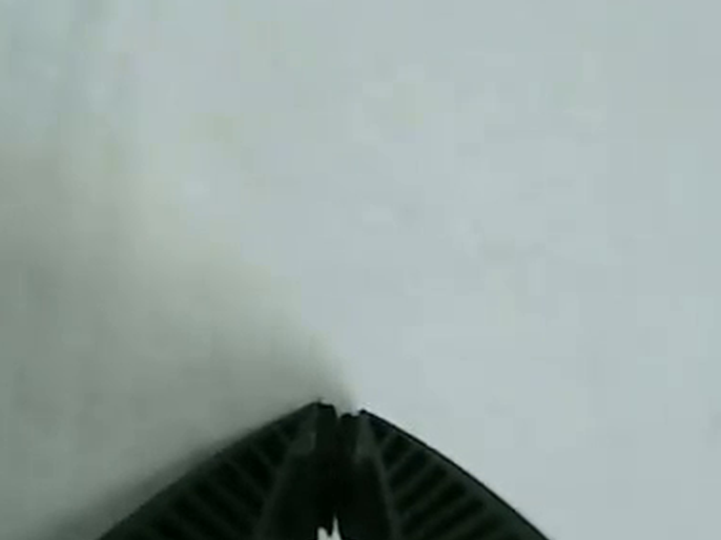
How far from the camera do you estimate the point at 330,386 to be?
0.140 meters

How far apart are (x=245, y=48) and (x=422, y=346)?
5.6 cm

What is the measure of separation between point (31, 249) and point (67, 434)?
27 millimetres

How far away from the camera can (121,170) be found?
0.384 ft

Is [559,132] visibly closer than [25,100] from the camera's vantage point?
No

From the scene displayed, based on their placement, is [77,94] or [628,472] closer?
[77,94]

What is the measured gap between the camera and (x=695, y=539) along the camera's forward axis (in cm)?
19.4

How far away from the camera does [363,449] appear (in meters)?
0.117

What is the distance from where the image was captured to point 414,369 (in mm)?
146

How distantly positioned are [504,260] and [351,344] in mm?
31

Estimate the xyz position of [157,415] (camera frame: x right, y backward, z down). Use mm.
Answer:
(-30, -128, 22)

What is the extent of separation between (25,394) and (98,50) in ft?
0.155

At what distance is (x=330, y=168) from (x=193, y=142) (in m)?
0.021

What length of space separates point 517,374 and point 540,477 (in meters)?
0.025

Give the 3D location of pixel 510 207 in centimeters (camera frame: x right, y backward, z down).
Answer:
(2.5, -14.6, -1.1)

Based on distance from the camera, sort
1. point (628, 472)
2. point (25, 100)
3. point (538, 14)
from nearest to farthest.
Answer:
1. point (25, 100)
2. point (538, 14)
3. point (628, 472)

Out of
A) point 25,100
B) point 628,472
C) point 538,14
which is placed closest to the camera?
point 25,100

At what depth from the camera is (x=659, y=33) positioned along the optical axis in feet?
0.494

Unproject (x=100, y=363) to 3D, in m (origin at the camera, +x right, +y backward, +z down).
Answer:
(-0.037, -0.122, 0.013)

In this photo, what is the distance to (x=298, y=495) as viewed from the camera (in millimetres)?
116

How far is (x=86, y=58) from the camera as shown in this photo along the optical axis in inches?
4.41

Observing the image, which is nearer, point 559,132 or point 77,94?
point 77,94

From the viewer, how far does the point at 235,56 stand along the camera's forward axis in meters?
0.120
